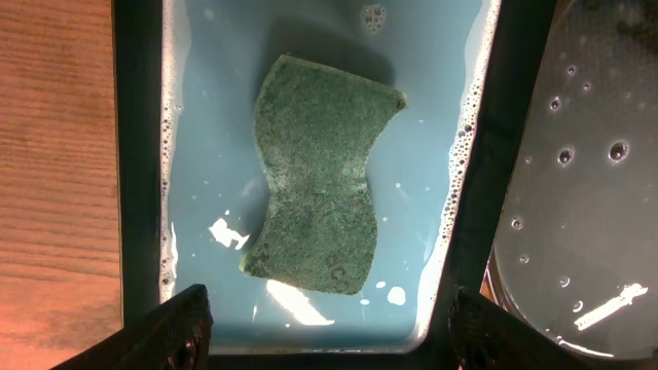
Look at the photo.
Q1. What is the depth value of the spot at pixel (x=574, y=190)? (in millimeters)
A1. 224mm

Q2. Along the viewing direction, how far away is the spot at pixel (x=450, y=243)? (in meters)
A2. 0.212m

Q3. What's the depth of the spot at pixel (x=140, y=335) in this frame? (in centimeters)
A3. 6.4cm

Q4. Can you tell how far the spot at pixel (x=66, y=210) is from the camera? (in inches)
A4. 7.1in

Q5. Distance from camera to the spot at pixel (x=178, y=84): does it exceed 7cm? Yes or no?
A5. yes

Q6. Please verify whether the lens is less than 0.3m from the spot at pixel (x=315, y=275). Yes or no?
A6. yes

